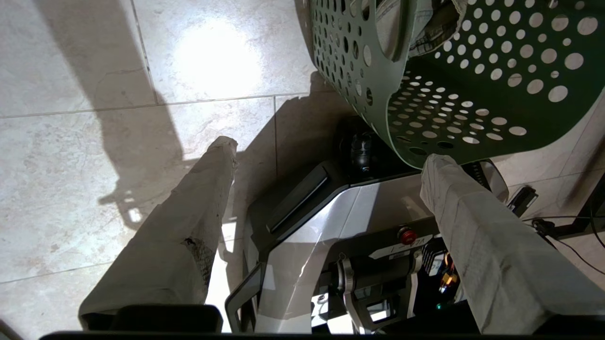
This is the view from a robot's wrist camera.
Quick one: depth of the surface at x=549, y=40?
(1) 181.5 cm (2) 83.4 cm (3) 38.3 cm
3

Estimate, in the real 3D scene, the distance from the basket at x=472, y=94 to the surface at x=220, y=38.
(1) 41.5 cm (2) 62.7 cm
1

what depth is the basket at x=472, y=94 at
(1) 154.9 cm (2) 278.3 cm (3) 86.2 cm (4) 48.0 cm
4

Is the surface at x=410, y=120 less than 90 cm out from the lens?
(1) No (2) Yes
2

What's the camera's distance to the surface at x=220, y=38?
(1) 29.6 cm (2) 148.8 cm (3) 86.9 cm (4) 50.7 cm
4

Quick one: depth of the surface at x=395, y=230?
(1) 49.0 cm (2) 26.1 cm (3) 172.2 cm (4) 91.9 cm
1

